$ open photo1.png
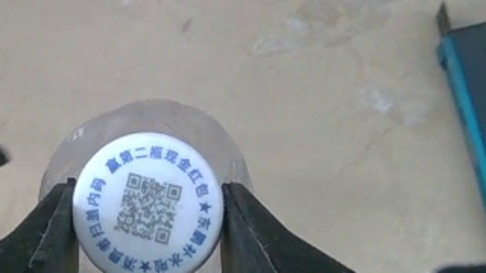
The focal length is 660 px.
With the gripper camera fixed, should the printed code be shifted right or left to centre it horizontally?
right
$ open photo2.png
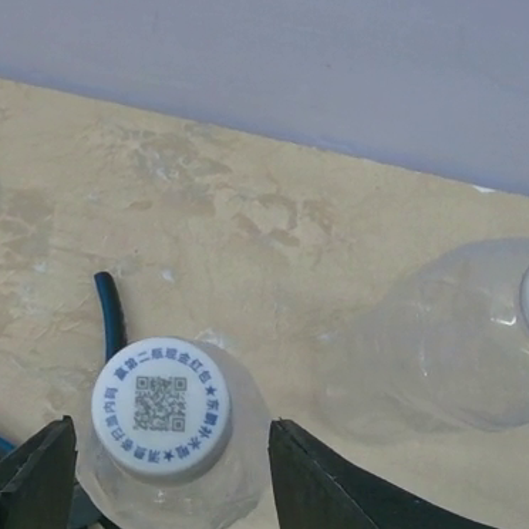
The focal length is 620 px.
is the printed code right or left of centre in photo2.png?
left
